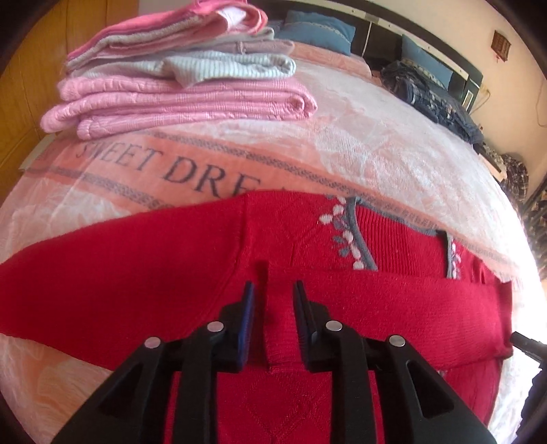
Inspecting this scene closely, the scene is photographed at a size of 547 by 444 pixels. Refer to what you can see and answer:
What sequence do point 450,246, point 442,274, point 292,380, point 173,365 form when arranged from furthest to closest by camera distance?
point 450,246 → point 442,274 → point 292,380 → point 173,365

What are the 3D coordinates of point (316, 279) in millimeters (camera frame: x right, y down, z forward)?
(35, 38, 164)

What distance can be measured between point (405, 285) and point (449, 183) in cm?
35.0

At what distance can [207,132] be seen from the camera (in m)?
0.261

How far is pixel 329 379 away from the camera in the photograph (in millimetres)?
119

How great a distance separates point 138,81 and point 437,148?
715mm

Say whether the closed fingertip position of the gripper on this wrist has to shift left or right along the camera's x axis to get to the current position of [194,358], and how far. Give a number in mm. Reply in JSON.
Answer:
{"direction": "left", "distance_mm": 26}

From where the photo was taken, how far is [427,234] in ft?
0.712

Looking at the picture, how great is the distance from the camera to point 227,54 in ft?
0.710

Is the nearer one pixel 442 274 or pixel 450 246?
pixel 442 274

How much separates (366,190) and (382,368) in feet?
0.732

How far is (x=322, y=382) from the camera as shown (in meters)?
0.118

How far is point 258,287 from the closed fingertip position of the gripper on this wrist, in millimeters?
27

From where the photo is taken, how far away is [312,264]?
0.172 meters

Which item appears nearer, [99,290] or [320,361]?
[320,361]

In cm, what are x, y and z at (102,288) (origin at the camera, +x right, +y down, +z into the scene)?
(-14.0, 4.6, 12.6)

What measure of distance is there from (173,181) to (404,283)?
255 mm

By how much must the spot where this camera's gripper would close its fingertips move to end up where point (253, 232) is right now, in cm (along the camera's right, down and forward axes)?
(-1.6, -3.4, 4.8)

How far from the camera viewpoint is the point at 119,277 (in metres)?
0.135

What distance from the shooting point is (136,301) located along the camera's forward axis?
129 millimetres

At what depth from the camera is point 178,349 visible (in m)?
0.068

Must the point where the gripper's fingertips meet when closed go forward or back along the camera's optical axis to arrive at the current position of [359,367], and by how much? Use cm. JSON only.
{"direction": "back", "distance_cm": 7.7}

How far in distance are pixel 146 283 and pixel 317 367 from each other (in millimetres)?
136

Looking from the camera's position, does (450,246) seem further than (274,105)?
No

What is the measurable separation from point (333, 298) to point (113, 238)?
0.654ft

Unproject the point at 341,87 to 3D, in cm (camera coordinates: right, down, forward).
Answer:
(21.8, -46.2, 52.6)

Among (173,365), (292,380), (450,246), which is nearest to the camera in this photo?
(173,365)
